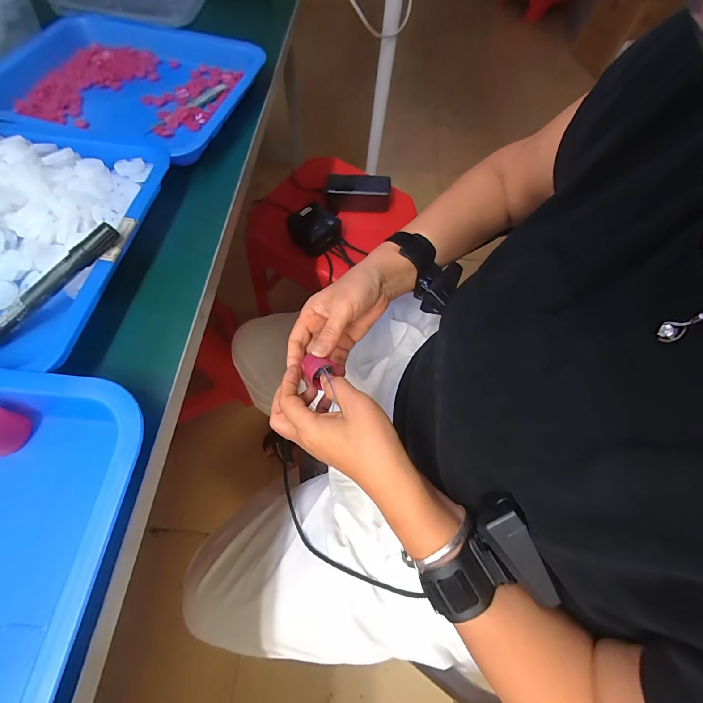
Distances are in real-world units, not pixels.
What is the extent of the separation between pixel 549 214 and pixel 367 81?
150.0 cm

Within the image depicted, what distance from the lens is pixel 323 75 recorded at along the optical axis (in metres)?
1.186

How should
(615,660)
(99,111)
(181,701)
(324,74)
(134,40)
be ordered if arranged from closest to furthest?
(615,660), (99,111), (134,40), (181,701), (324,74)

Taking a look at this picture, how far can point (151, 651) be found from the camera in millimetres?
768

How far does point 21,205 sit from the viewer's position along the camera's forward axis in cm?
28.3

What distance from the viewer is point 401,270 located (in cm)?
36.1

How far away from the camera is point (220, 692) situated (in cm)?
76.2

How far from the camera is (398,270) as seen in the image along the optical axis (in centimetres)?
35.9

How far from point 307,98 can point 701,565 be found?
1.599 metres

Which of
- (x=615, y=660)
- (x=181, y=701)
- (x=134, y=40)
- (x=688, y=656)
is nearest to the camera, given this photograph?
(x=688, y=656)

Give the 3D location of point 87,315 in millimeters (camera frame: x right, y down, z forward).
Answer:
(-219, -30, 266)

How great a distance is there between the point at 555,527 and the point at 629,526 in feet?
0.119

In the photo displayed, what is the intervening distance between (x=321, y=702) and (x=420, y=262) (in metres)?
1.062

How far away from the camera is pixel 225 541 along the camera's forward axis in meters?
0.457

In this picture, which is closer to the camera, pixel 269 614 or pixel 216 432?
pixel 269 614

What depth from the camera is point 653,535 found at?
0.499 ft

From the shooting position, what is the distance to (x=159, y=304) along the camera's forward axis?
296 mm

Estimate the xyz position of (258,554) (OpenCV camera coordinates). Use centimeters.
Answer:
(-12.4, 27.0, 42.6)

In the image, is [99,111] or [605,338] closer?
[605,338]

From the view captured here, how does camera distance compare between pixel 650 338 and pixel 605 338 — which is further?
pixel 605 338

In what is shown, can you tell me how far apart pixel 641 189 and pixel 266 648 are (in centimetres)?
59.5

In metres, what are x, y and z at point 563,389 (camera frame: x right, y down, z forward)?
(0.148, 0.027, 0.223)

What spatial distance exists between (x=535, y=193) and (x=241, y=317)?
3.046ft
